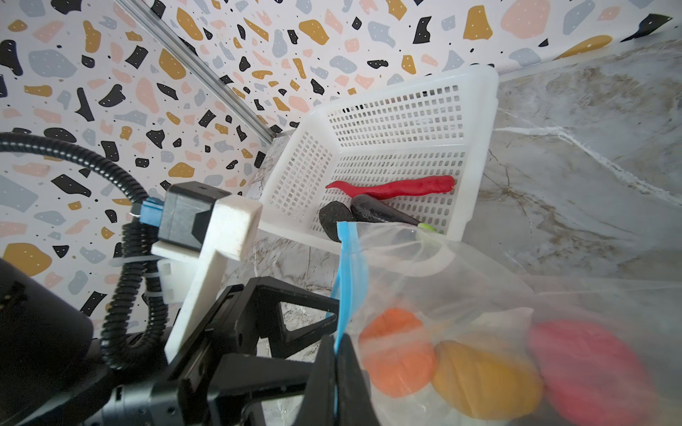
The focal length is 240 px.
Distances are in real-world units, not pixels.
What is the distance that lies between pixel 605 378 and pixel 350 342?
0.716 feet

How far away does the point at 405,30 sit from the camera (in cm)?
42.4

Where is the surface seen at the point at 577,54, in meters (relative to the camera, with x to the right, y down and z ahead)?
(0.361, -0.218, 0.356)

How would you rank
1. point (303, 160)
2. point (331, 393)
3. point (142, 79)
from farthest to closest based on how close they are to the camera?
point (142, 79) → point (303, 160) → point (331, 393)

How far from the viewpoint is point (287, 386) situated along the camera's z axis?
0.114 m

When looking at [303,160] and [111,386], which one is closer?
[111,386]

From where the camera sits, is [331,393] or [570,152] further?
[570,152]

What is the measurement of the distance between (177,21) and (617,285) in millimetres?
875

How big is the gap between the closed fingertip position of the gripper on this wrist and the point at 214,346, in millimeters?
86

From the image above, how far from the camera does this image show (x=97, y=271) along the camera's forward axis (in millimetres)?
533

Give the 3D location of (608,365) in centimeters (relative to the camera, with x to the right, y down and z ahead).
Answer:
(19.9, 10.6, 17.4)

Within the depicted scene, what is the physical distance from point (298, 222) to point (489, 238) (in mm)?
326

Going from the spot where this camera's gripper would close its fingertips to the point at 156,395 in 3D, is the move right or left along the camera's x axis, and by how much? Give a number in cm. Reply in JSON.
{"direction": "left", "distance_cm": 7.8}

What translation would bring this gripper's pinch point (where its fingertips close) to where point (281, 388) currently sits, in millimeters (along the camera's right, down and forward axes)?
(-25, 28, 18)

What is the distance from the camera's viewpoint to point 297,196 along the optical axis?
48.1 cm

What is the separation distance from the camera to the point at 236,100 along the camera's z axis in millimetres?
729

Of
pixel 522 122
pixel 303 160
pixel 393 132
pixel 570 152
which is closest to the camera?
pixel 570 152

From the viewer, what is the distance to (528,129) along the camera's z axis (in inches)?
13.10

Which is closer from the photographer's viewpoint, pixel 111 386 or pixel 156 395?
pixel 156 395

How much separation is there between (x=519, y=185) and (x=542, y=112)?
0.115m

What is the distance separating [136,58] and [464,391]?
839 millimetres

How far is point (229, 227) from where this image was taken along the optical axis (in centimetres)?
12.1

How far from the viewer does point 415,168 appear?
0.402 metres

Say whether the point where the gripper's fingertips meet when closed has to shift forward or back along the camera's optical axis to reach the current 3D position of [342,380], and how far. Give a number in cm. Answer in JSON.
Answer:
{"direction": "back", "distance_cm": 2.4}

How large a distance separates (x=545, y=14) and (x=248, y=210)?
0.487m

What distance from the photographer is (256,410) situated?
0.119m

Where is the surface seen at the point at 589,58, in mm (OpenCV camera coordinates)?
(359, -202, 338)
